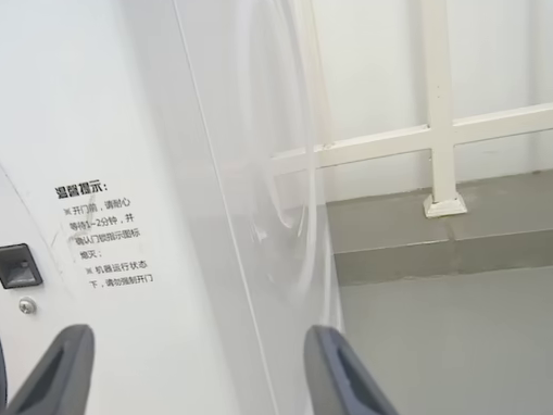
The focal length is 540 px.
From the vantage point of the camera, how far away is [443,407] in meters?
0.753

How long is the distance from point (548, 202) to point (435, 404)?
489mm

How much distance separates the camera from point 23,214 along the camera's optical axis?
0.227 m

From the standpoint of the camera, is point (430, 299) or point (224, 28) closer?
point (224, 28)

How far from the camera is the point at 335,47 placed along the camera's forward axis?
1000 mm

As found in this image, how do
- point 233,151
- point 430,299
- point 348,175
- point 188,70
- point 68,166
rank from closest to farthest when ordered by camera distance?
1. point 68,166
2. point 188,70
3. point 233,151
4. point 430,299
5. point 348,175

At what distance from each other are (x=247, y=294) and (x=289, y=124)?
0.209m

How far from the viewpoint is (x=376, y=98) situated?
40.53 inches

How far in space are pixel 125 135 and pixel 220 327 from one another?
9.1 centimetres

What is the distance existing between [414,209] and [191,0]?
0.928 metres

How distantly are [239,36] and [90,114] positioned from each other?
14.5 cm

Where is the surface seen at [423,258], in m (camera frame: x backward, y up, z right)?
(-1.024, -0.094, 0.263)

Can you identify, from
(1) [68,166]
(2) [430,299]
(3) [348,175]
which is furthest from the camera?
(3) [348,175]

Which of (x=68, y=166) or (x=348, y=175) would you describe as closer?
(x=68, y=166)

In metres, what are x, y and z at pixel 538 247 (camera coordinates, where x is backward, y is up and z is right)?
(-1.000, -0.072, 0.446)

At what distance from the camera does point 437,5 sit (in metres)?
0.929

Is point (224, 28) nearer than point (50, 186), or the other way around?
point (50, 186)

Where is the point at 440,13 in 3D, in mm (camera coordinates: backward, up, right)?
(-935, 309, 258)

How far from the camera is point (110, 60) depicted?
0.583 ft

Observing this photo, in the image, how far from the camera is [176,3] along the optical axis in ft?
0.704

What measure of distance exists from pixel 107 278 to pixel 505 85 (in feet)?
3.131

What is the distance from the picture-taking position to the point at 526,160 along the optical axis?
1.122m

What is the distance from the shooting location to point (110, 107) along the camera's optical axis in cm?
18.4
